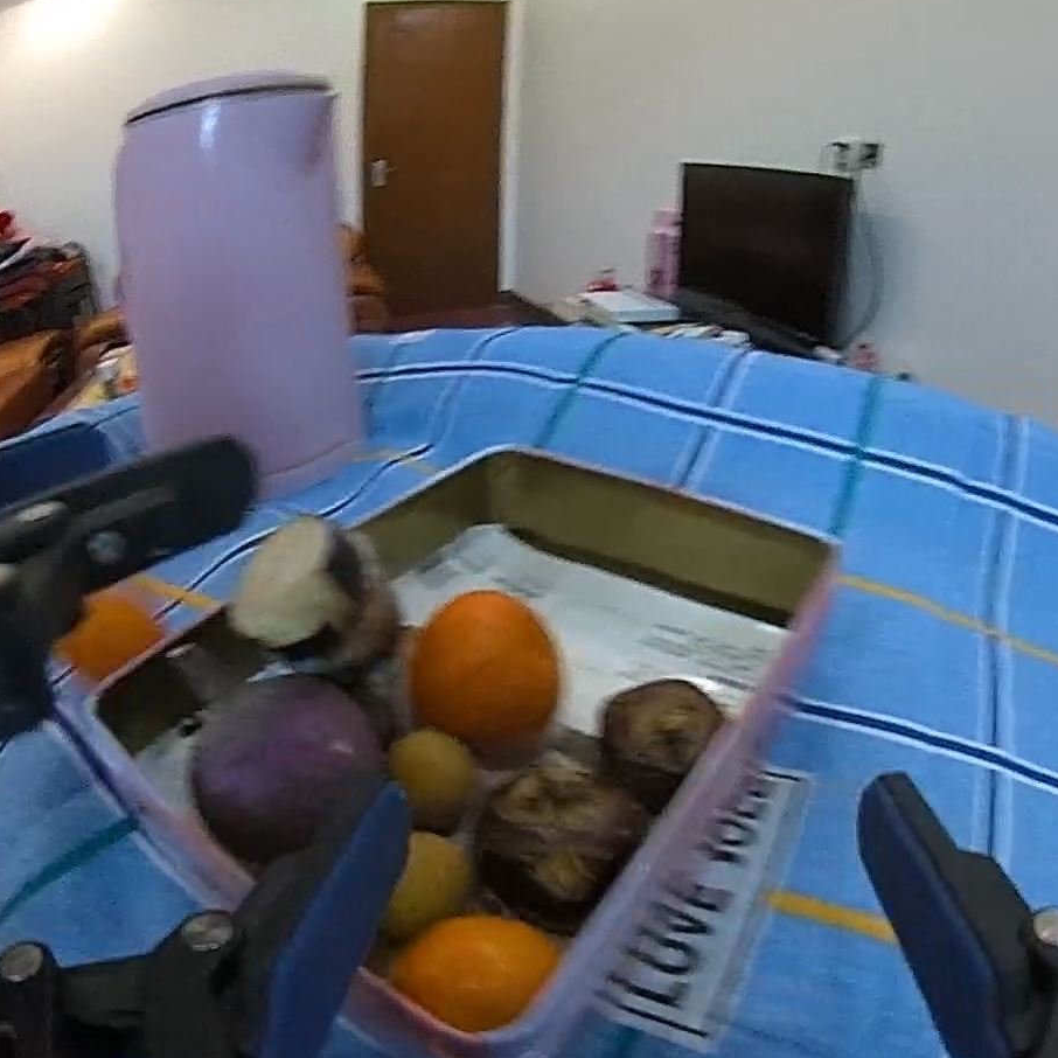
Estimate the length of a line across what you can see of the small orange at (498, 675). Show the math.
Real size: about 4.4 cm
Edges: (417, 637), (557, 703)
Size in pixels = sqrt((557 - 417)^2 + (703 - 637)^2) = 155 px
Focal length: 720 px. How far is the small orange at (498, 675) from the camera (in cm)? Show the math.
Depth = focal length * real size / size in pixels = 720 * 4.4 / 155 = 20.4 cm
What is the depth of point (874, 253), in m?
1.598
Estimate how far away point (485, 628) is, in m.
0.196
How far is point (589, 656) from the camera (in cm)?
25.4
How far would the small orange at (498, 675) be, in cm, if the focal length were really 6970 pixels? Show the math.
Depth = focal length * real size / size in pixels = 6970 * 4.4 / 155 = 197.9 cm
